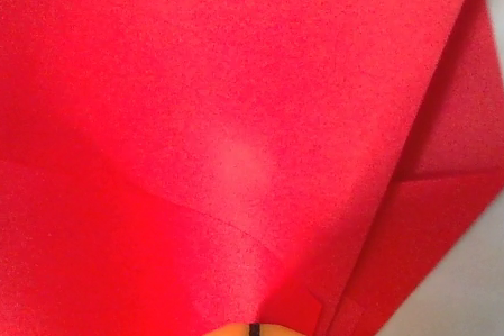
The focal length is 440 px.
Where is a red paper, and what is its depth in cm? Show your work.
Location: (459, 160)
Edge pixels: (401, 160), (493, 198)
Size in pixels = sqrt((493 - 401)**2 + (198 - 160)**2) = 100 px
Actual size ~ 1.3 cm
Depth = focal length * actual size / size in pixels = 440 * 1.3 / 100 = 5.7 cm
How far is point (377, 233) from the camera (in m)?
0.072
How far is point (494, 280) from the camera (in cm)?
6.3
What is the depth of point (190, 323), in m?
0.107
